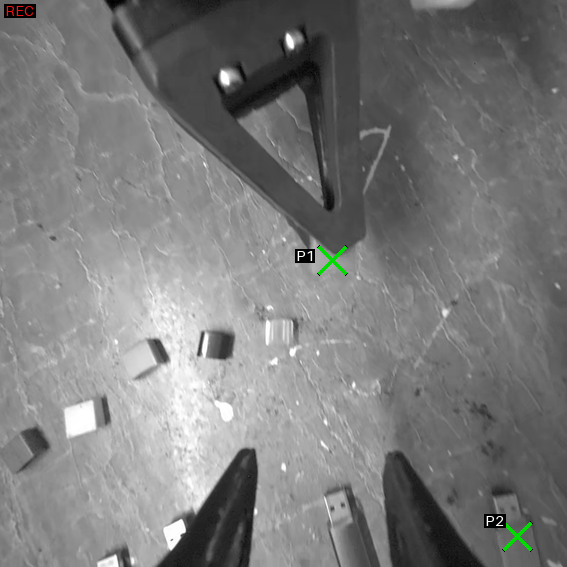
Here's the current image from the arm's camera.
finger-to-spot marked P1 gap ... 7 cm
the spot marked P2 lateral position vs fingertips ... 10 cm right
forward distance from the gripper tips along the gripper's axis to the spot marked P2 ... 3 cm
